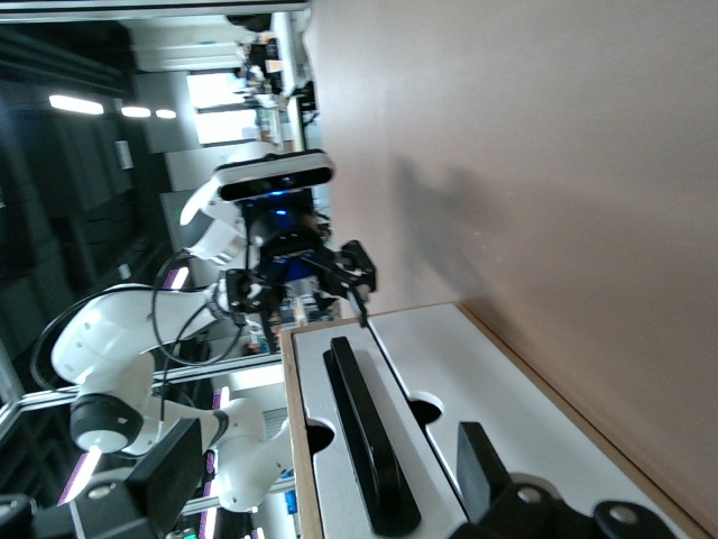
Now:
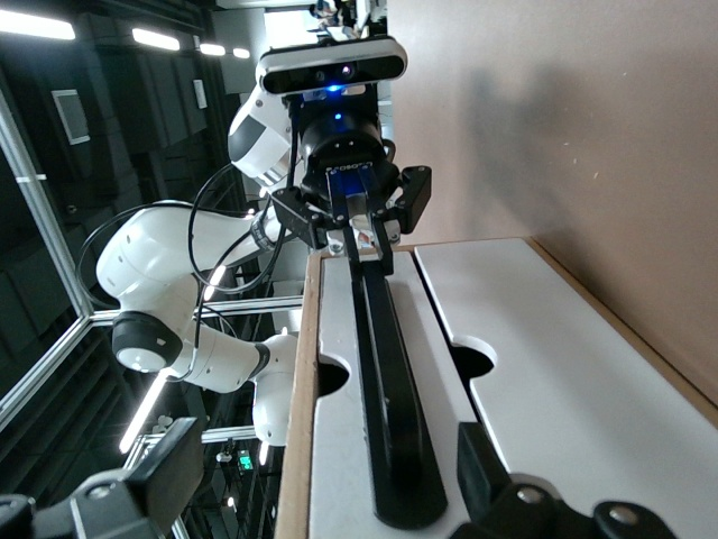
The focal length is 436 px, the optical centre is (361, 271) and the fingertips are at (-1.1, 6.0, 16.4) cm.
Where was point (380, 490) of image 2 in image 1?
[373, 515]
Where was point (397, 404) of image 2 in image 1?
[379, 450]
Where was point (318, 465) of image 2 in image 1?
[324, 505]
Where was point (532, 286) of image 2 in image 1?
[464, 345]
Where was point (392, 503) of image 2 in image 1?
[383, 523]
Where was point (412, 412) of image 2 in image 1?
[390, 454]
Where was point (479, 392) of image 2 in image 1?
[434, 435]
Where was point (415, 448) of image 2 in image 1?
[395, 480]
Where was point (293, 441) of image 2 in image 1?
[301, 490]
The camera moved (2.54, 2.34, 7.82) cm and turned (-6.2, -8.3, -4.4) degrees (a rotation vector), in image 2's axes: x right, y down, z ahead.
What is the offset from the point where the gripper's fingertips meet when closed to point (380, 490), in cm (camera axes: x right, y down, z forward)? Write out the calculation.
Match in image 1: (373, 515)
Lens distortion: small
With the camera's turn undone = (373, 515) rotated by (6.2, 8.3, 4.4) degrees = (418, 461)
Disparity in x = 418 - 380 = 38 px
Pixels from centre = 418 - 361 = 57 px
Depth = (focal length · move right - pixels from centre · move ahead) / disparity = (436 · 2.54 - 57 · 7.82) / 38 = (1107.44 - 445.74) / 38 = 661.7 / 38 = 17.4 cm
Right of the camera = (x - centre x) · depth / focal length = (380 - 361) · 17.4 / 436 = 0.8 cm
Down from the camera = (y - centre y) · depth / focal length = (490 - 271) · 17.4 / 436 = 8.7 cm
From the fingertips = (right, down, depth) - fingertips = (0.8, 8.7, 17.4) - (-1.1, 6.0, 16.4) = (1.9, 2.7, 1.0) cm
Is that point where the fingertips would close? no
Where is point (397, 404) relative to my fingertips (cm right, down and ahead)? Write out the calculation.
Match in image 1: (379, 450)
Lens distortion: small
With the camera's turn undone = (379, 450) rotated by (6.2, 8.3, 4.4) degrees = (429, 402)
Disparity in x = 429 - 397 = 32 px
Pixels from centre = 429 - 361 = 68 px
Depth = (focal length · move right - pixels from centre · move ahead) / disparity = (436 · 2.54 - 68 · 7.82) / 32 = (1107.44 - 531.76) / 32 = 575.68 / 32 = 18.0 cm
Right of the camera = (x - centre x) · depth / focal length = (397 - 361) · 18.0 / 436 = 1.5 cm
Down from the camera = (y - centre y) · depth / focal length = (404 - 271) · 18.0 / 436 = 5.5 cm
From the fingertips = (right, down, depth) - fingertips = (1.5, 5.5, 18.0) - (-1.1, 6.0, 16.4) = (2.6, -0.5, 1.6) cm
Is that point where the fingertips would close? no
